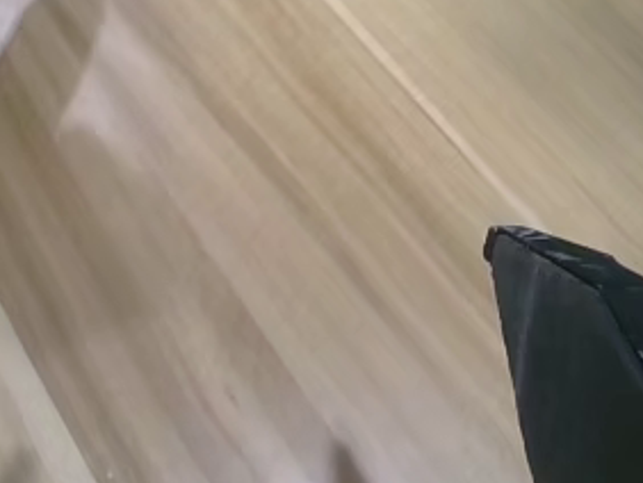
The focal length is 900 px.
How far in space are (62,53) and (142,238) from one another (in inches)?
2.84

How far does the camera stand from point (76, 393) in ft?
0.745

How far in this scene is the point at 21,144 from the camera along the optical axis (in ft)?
0.850

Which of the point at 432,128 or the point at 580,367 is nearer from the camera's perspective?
the point at 580,367

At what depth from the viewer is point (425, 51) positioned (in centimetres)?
28.6

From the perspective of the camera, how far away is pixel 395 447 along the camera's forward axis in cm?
22.9

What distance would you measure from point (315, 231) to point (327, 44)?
0.066 meters

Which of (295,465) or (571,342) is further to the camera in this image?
(295,465)

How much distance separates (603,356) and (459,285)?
0.150 metres

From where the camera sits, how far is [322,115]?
273 millimetres

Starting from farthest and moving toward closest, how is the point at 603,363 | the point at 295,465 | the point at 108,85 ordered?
1. the point at 108,85
2. the point at 295,465
3. the point at 603,363

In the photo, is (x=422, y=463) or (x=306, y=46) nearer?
(x=422, y=463)

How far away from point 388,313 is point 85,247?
0.084 metres

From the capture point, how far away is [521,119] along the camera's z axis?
0.906 feet

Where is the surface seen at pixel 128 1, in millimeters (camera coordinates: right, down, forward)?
(-63, -79, 287)

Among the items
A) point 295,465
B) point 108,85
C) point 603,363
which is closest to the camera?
point 603,363

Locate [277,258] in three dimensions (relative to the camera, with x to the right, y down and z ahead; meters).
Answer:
(-0.013, 0.004, 0.250)

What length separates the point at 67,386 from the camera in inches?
8.95

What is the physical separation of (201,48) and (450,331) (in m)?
0.115

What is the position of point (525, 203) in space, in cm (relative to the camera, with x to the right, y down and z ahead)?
(5.5, -1.1, 26.4)

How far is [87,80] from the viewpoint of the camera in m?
0.272

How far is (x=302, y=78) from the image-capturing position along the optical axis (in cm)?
27.8

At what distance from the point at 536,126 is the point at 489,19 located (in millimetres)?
41
